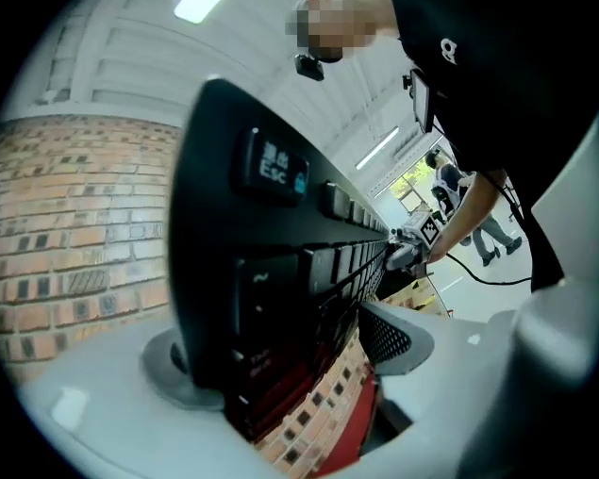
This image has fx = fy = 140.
What's the depth to the surface at (x=363, y=128)? No need to be exact. Reply in plain English. -> Depth: 2.3 m.
Tell me how far into the scene the surface at (x=382, y=198) sits, measured from the camera. No need to be exact. Reply in plain English. -> Roughly 5.6 m.
Distance of the surface at (x=421, y=153) from the lens? No need to be exact. Reply in plain English. -> About 3.8 m from the camera.
Which is nearest the camera out of the surface at (x=357, y=160) and the surface at (x=424, y=266)? Reply in plain English. -> the surface at (x=424, y=266)
Estimate how far the surface at (x=363, y=128) lies from the surface at (x=424, y=266) in the physical scene. No need to be exact. Reply in plain English. -> My estimate is 3.3 m.
From the camera's point of view, is the surface at (x=397, y=285) more than 0.58 m away? -> Yes.
